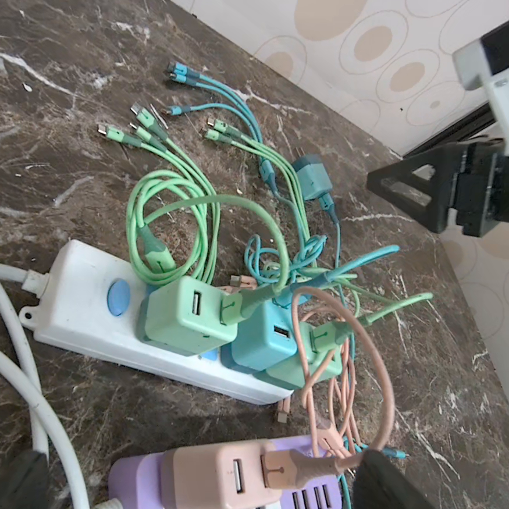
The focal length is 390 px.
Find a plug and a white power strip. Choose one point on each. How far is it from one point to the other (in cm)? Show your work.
Plug: pixel (210, 477), depth ≈ 17.1 cm
White power strip: pixel (71, 321), depth ≈ 20.3 cm
Difference across the image ≈ 9.2 cm
Depth difference = 20.3 − 17.1 = 3.2 cm
Straight-line distance = √(difference across the image² + depth difference²) = √(9.2² + 3.2²) = 9.7 cm
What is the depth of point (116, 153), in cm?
31.1
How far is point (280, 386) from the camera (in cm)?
27.6
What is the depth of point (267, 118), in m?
0.499
